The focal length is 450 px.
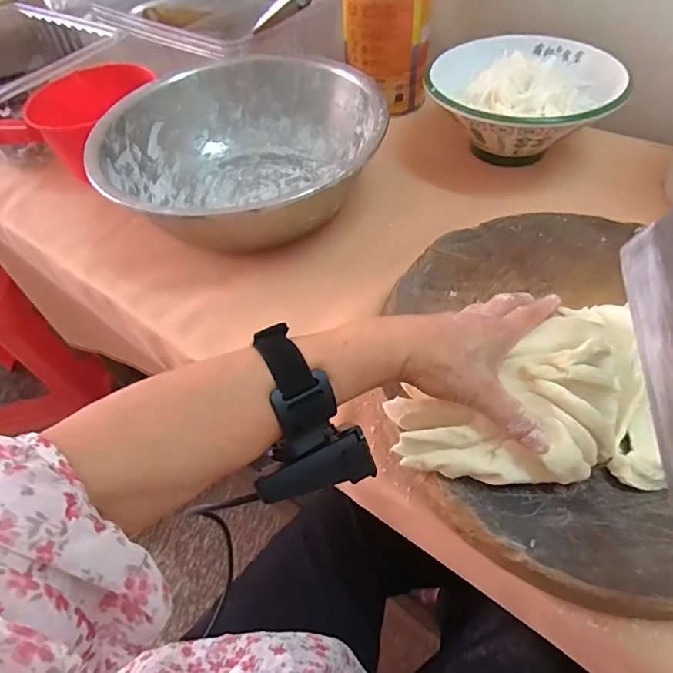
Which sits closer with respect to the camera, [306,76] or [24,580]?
[24,580]

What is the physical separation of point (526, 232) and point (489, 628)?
427 millimetres

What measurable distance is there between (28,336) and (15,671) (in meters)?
0.998

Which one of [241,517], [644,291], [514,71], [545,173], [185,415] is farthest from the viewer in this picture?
[241,517]

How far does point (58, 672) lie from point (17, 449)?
91 mm

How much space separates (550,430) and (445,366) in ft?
0.266

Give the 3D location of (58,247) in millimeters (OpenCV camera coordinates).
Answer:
(-364, -116, 595)

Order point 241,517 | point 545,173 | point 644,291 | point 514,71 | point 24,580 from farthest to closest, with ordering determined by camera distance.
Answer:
point 241,517 → point 545,173 → point 514,71 → point 644,291 → point 24,580

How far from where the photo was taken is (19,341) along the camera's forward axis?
0.956m

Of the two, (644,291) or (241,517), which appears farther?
(241,517)

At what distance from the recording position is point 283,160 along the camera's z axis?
0.658 metres

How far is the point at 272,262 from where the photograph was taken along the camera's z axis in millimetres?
528

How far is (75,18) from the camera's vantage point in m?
0.833

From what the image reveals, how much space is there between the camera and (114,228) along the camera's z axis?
586 millimetres

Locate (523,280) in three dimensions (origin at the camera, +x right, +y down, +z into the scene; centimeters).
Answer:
(17.8, -5.3, 43.2)

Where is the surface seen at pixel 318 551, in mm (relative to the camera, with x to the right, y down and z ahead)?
(-21, 245, 517)

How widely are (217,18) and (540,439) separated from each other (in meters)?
0.912

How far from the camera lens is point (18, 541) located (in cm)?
16.6

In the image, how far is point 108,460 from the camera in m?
0.211

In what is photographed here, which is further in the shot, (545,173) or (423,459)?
(545,173)

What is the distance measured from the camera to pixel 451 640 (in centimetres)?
50.6

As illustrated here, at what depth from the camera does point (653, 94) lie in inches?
25.00

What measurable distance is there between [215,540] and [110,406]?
919 millimetres
